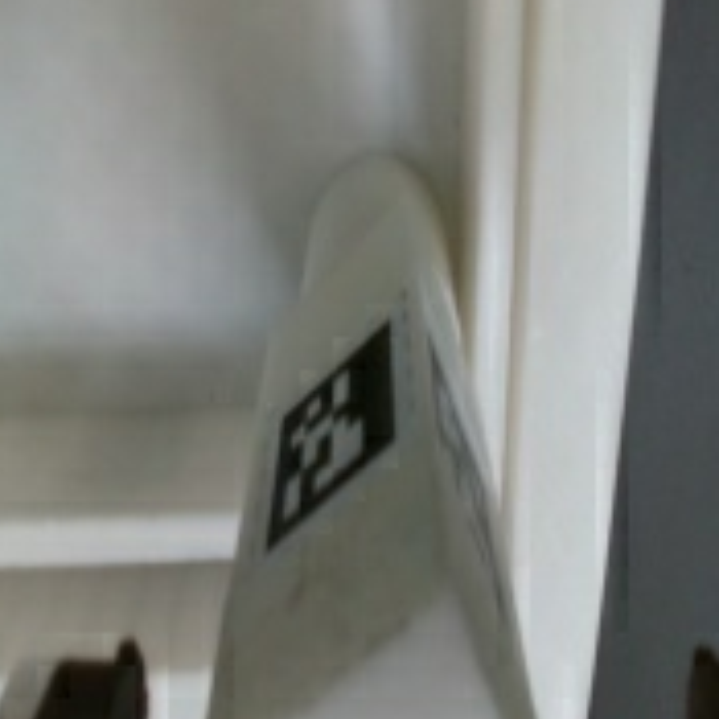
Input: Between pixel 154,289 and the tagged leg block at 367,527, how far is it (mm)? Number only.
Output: 93
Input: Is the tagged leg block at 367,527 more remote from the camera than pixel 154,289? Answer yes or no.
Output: No.
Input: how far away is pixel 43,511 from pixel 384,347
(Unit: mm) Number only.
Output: 92
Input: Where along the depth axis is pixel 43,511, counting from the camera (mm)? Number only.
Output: 147
